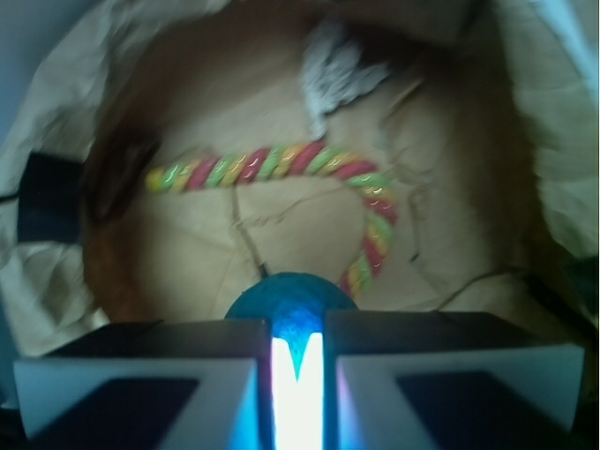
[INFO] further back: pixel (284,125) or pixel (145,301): pixel (145,301)
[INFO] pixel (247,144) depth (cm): 18.8
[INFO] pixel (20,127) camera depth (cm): 10.1
